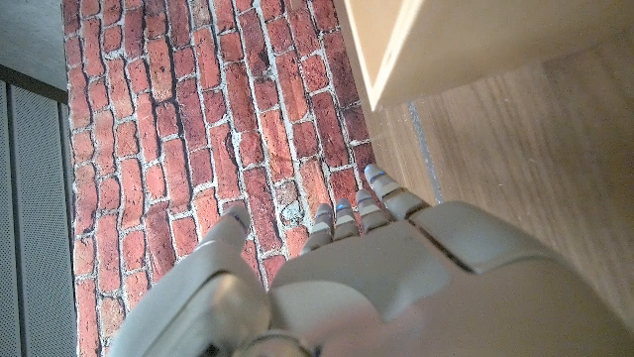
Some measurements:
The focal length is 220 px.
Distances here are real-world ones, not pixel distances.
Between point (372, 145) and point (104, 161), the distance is 28.3 inches.
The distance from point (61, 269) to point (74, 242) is 32.4 inches.
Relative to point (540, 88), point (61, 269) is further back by 38.0 inches.
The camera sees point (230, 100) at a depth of 22.9 inches.
